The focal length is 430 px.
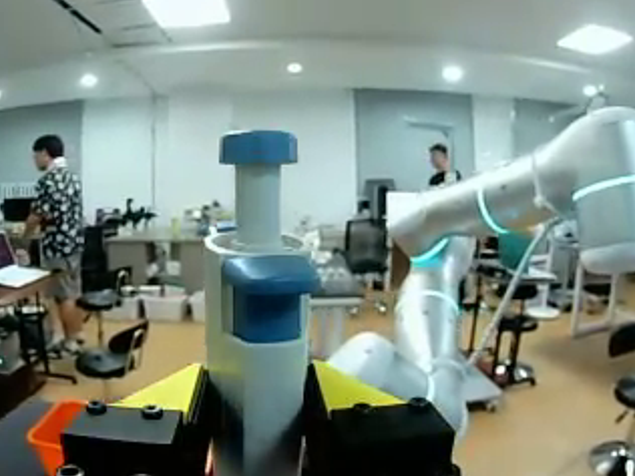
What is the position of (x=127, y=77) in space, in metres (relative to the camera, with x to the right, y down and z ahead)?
(-2.068, -1.779, 4.139)

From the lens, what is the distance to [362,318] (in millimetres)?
3979

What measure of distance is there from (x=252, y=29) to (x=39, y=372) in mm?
3247

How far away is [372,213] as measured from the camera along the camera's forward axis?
5.274 meters

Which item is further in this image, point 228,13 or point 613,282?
point 613,282

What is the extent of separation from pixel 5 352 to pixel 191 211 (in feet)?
8.124

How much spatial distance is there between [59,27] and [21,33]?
0.374 m

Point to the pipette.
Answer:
(260, 366)

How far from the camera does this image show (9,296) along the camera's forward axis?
164.2cm

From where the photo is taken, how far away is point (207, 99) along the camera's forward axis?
16.427ft

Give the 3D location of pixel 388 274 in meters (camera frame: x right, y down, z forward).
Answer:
(0.862, 0.438, 5.085)

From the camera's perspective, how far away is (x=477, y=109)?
18.313ft

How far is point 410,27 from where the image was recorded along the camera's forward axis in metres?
3.430

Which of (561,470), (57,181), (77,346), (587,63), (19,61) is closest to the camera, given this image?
(561,470)

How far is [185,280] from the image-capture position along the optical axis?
3848 mm

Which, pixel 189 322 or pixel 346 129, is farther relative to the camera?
pixel 346 129

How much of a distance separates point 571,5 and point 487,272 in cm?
222.4

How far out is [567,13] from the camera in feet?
8.956
